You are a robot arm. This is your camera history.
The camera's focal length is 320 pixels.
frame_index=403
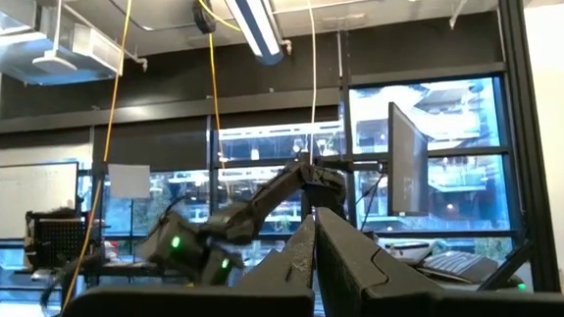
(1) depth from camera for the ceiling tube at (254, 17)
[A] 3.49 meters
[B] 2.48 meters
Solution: B
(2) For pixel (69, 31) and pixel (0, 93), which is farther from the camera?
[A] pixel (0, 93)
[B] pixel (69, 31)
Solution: A
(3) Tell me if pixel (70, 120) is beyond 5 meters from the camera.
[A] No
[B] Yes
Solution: A
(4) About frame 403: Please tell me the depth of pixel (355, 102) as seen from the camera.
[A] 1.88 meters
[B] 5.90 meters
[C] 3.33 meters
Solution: C
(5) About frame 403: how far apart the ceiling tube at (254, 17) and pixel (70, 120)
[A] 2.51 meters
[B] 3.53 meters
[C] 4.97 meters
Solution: A
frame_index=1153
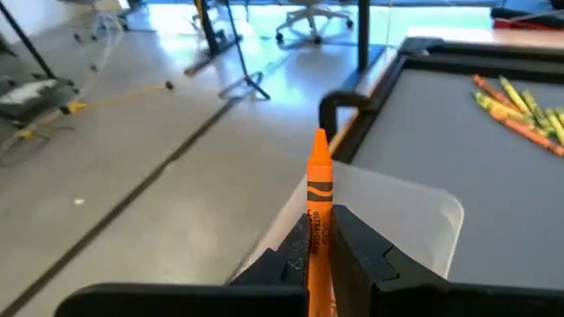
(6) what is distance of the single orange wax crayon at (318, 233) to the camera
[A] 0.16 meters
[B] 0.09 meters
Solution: B
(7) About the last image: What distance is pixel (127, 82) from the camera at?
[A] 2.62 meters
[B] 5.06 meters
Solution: A
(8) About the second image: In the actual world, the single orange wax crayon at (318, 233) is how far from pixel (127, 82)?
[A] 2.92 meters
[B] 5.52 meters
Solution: A
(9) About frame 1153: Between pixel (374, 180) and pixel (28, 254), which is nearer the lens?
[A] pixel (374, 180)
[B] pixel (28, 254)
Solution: A
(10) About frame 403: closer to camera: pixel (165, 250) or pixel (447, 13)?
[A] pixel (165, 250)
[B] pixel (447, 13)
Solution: A
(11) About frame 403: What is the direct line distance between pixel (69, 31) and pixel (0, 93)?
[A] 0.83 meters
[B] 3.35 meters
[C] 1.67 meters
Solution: C
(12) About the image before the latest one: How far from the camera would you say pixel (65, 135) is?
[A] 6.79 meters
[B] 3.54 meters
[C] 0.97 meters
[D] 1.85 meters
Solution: B
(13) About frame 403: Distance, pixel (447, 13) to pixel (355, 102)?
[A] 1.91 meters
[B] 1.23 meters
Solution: B
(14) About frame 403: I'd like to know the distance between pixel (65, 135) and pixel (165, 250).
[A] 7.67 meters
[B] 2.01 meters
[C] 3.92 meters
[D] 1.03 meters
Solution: C
